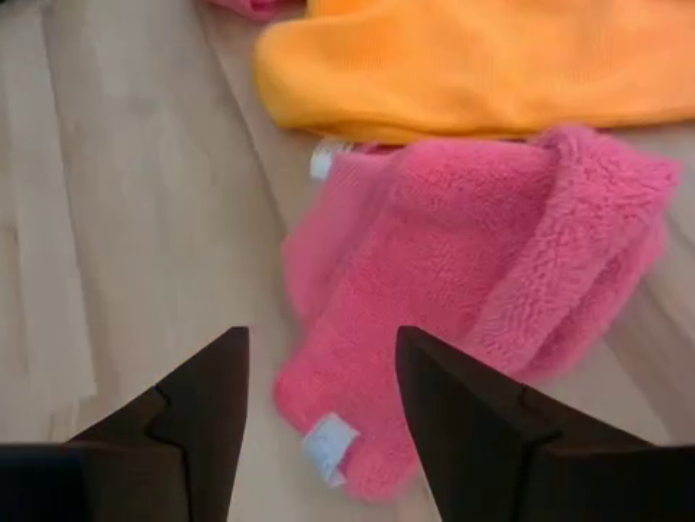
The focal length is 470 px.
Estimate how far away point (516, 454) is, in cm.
6.1
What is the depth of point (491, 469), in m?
0.067
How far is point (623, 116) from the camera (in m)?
0.222
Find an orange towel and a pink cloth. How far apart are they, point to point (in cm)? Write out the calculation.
Orange towel: pixel (391, 71), depth ≈ 26.9 cm
Pink cloth: pixel (484, 241), depth ≈ 18.0 cm
Difference across the image ≈ 10.4 cm
Depth difference = 26.9 − 18.0 = 8.9 cm
Distance = √(difference across the image² + depth difference²) = √(10.4² + 8.9²) = 13.7 cm
